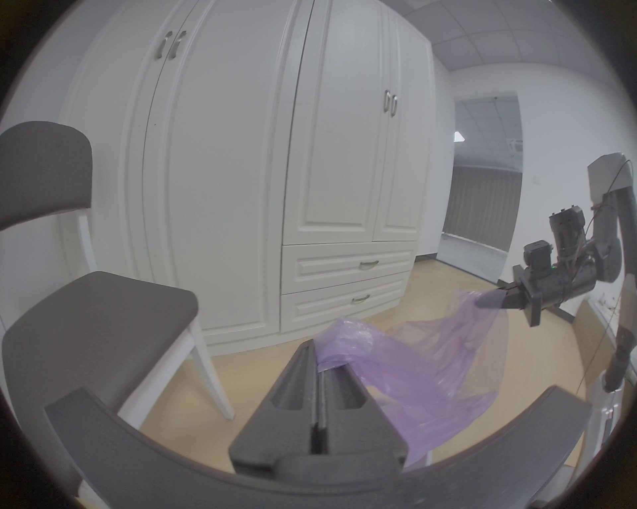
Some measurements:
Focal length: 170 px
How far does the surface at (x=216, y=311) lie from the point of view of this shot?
From the lens, the surface at (x=216, y=311) is about 19.9 inches away.
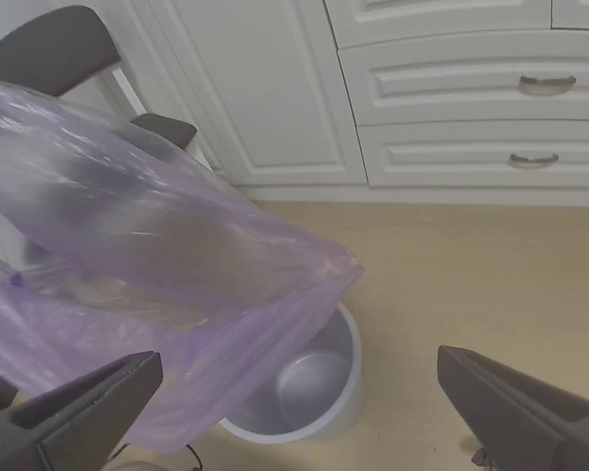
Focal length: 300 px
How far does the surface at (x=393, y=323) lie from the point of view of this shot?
From the lens, the surface at (x=393, y=323) is about 23.9 inches away.
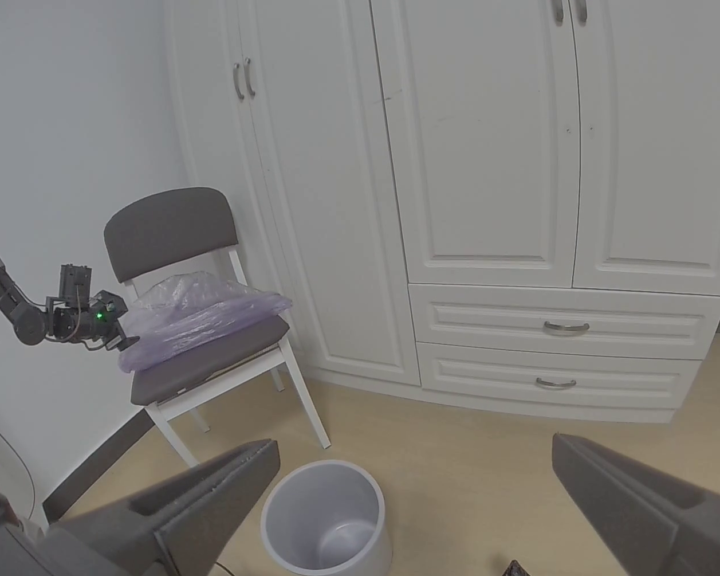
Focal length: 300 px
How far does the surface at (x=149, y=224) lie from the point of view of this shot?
From the lens, the surface at (x=149, y=224) is about 30.3 inches away.
